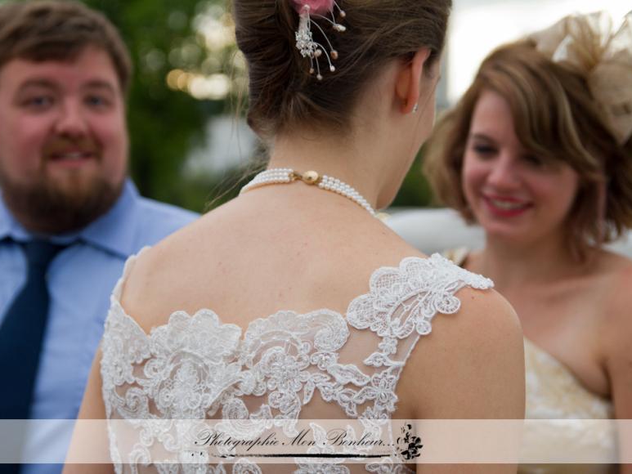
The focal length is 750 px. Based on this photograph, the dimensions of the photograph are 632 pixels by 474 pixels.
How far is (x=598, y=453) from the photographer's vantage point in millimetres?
2670

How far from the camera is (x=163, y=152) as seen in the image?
64.7ft

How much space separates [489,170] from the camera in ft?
9.99

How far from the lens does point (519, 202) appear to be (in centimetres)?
298

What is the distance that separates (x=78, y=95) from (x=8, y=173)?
0.47 meters

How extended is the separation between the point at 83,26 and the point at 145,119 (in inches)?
658

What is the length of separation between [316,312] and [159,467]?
1.66ft

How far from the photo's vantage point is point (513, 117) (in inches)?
116

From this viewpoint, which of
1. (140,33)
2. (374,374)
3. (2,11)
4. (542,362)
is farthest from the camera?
(140,33)

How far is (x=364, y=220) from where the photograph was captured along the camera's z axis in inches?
59.2

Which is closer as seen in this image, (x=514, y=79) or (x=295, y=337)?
(x=295, y=337)

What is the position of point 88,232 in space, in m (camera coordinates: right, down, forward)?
(-0.98, -0.02, 3.23)

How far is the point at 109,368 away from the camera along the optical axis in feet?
5.38

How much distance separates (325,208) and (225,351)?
1.13ft

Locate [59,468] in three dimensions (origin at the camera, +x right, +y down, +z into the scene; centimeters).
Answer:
(-95, 86, 276)

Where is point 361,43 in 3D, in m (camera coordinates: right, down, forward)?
(0.09, -0.38, 1.49)

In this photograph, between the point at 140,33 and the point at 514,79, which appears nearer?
the point at 514,79

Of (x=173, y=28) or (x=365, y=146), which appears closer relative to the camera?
(x=365, y=146)

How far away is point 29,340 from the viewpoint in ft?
9.40

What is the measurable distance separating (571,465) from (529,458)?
0.48 feet

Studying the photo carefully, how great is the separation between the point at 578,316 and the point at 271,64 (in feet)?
5.86

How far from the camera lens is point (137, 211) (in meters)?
3.37

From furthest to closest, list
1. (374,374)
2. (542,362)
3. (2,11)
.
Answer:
(2,11)
(542,362)
(374,374)
